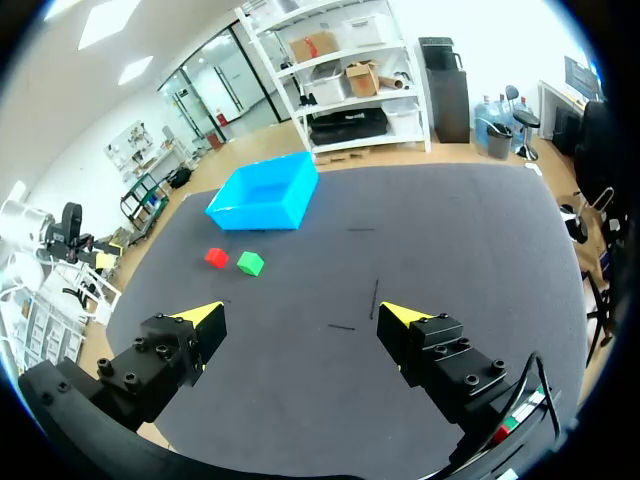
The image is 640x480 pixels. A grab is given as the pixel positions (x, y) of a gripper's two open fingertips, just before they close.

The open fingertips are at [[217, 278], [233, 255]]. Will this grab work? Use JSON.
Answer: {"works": false, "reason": "misses"}

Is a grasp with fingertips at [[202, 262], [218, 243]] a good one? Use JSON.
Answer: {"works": false, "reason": "misses"}

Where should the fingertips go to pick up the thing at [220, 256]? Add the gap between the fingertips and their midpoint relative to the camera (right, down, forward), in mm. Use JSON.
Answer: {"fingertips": [[210, 269], [227, 249]], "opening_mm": 59, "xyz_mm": [-191, 57, 423]}

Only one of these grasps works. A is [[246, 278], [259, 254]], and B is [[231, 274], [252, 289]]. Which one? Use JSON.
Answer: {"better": "A", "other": "misses"}

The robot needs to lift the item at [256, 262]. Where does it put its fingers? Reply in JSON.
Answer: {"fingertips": [[235, 271], [272, 263]]}

